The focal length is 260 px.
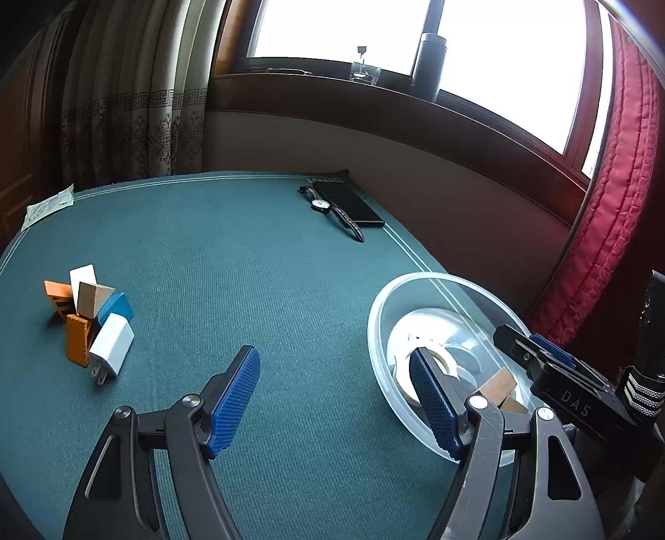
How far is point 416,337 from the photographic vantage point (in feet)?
0.826

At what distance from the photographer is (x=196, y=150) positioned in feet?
1.955

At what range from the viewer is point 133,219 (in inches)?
11.52

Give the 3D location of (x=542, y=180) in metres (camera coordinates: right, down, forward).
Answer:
(0.503, -0.243, 0.423)

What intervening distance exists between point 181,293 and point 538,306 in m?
0.698

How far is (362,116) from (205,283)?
1.607ft

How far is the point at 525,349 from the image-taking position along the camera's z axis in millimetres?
131

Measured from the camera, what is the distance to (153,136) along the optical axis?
49.6cm

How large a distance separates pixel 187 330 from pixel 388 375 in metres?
0.174

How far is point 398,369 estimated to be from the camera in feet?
0.643

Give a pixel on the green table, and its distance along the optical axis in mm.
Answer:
[233, 258], 284 mm

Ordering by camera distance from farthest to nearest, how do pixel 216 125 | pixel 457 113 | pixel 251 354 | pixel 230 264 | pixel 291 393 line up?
pixel 216 125 > pixel 457 113 > pixel 230 264 > pixel 291 393 > pixel 251 354

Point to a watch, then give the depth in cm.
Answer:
(328, 206), 41.9 cm

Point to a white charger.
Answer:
(111,347)

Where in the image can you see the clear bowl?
(376, 332)

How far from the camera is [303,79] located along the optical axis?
460mm

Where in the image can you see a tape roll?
(445, 362)

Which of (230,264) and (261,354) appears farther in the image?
(230,264)

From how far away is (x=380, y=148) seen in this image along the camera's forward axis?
0.523 meters

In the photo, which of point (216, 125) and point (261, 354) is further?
point (216, 125)

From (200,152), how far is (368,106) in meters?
0.489

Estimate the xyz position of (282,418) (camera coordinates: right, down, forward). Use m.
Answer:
(-0.037, 0.101, 0.167)
